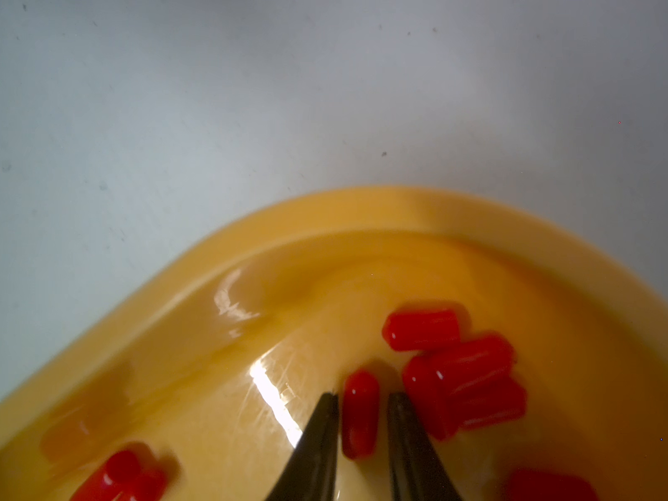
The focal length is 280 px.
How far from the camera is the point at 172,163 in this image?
0.111 meters

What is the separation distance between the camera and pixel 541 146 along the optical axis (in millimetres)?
88

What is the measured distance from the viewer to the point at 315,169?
101 millimetres

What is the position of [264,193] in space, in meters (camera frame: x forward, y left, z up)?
(0.105, 0.025, 0.019)

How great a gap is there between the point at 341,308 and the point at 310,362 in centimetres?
2.0

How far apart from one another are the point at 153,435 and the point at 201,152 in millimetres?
97

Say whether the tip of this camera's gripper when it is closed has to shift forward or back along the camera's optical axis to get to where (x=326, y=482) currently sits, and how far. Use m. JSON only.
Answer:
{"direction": "back", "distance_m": 0.021}

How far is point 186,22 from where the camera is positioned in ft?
0.361

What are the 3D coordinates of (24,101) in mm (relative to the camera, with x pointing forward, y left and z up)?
(122, 123, 55)

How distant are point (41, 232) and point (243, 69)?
0.328 ft

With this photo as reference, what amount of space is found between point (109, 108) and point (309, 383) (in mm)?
123

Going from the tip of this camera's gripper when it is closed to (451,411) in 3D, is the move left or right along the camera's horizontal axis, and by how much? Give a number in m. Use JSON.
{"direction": "right", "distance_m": 0.028}

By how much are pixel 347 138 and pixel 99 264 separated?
0.346 feet

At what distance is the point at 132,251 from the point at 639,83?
18.6 centimetres

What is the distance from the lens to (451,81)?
93mm

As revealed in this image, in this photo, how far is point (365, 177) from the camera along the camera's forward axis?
98mm

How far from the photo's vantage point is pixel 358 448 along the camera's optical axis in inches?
3.37

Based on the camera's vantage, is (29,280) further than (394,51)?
Yes

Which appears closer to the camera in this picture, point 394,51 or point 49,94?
point 394,51

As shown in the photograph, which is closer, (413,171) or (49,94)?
(413,171)

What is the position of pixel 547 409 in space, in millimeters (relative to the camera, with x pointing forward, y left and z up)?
(83, -67, -46)

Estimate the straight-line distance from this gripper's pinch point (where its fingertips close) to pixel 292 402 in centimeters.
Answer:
2.3

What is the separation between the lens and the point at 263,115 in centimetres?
10.5

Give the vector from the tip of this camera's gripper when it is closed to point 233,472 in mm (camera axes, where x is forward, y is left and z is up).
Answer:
(8, 44, -23)

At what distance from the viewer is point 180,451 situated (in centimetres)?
10.6
